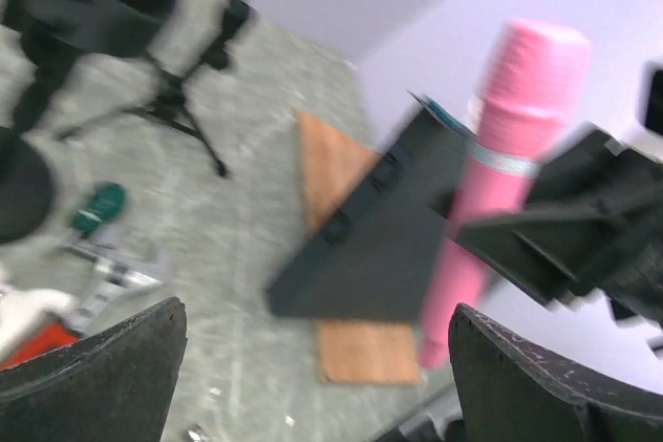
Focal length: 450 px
In the camera image, which side of the pink ribbed plastic toy microphone, right or left, is the one nearer the gripper?
Answer: left
Scanning the image from right to left, would you reach the pink ribbed plastic toy microphone after or before the gripper?
Answer: before
